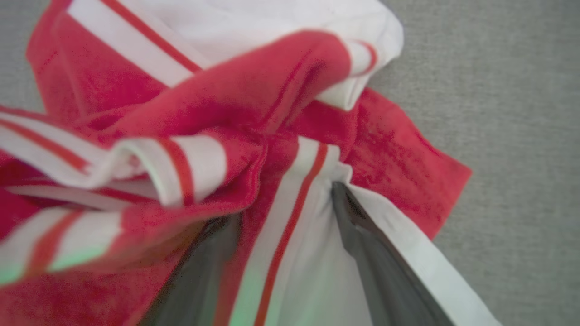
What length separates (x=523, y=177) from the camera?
0.11 metres

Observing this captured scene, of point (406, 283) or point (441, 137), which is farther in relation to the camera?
point (441, 137)

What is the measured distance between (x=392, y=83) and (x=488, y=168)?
0.219 ft

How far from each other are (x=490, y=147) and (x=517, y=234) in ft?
0.15

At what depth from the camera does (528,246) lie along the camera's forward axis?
10.7 centimetres

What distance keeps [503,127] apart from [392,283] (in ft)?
0.38

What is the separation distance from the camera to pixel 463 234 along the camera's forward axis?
109mm

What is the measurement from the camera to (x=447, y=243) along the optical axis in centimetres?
10.8

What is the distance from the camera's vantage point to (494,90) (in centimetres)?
11.8

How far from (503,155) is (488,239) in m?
0.04

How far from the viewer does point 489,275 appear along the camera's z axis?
10.6 centimetres

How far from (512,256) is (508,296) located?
0.065 ft

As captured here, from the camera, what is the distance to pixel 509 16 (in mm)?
125

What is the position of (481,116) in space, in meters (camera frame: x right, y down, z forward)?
(0.104, -0.022, 0.116)

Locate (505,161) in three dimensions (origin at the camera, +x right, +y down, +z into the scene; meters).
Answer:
(0.115, 0.003, 0.113)

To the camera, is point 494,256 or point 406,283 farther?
point 494,256

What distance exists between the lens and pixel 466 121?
0.12 meters

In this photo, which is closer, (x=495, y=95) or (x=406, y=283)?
(x=406, y=283)

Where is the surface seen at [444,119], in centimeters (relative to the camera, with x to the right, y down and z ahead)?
(8.3, -2.0, 11.6)

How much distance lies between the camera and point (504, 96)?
0.12 metres

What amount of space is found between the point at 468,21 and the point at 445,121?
0.07 metres
